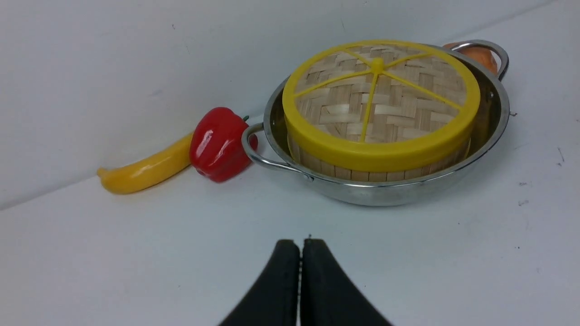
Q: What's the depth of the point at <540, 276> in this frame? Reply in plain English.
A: The point at <540, 276> appears at a camera distance of 37.6 cm.
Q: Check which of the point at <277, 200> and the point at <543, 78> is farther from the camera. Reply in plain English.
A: Of the point at <277, 200> and the point at <543, 78>, the one with the larger depth is the point at <543, 78>.
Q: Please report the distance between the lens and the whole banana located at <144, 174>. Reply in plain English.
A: The z-distance from the camera to the whole banana located at <144, 174> is 52.8 cm.
